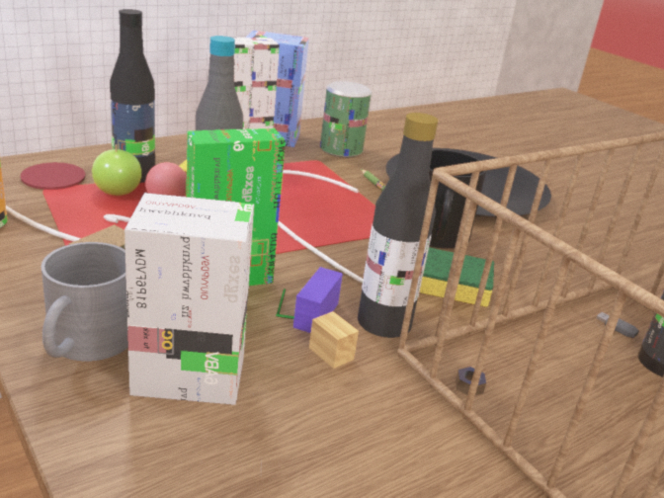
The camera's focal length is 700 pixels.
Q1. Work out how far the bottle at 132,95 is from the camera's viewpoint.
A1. 36.7 inches

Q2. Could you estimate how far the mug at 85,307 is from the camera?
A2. 24.6 inches

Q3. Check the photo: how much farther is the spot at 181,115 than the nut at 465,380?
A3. 29.0 inches

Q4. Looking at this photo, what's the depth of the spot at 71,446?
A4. 22.1 inches

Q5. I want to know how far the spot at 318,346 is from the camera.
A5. 27.5 inches

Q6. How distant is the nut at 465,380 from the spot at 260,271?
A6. 10.3 inches

